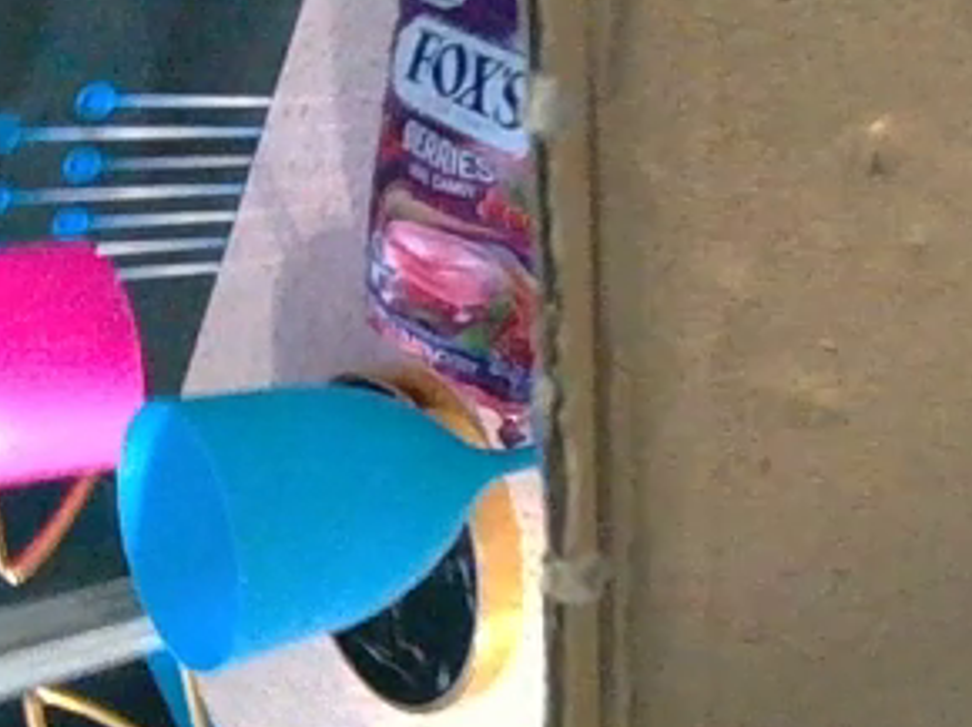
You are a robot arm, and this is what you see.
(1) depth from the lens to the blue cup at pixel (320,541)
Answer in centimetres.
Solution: 37.3
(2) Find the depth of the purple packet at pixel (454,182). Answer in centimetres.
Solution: 47.3
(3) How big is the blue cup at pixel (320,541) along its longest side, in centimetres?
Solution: 11.2
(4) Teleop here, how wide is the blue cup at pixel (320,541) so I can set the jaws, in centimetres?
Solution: 7.4
